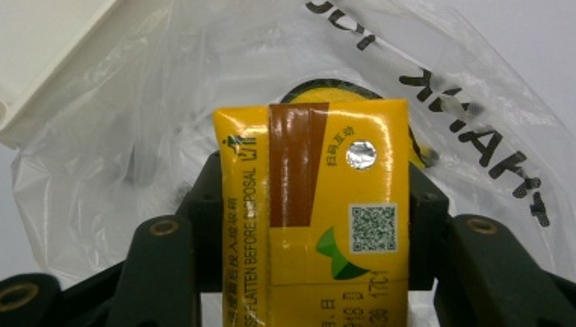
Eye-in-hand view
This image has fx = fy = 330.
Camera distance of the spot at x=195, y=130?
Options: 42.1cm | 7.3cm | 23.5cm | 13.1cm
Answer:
23.5cm
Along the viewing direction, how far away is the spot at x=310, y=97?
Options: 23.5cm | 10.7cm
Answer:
23.5cm
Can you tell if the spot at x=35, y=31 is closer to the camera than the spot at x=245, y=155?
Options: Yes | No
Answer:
No
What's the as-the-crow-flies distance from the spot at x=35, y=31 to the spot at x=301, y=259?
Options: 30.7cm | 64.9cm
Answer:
30.7cm
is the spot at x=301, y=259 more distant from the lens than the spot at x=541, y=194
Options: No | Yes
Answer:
No
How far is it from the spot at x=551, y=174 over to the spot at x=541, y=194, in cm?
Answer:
1.2cm
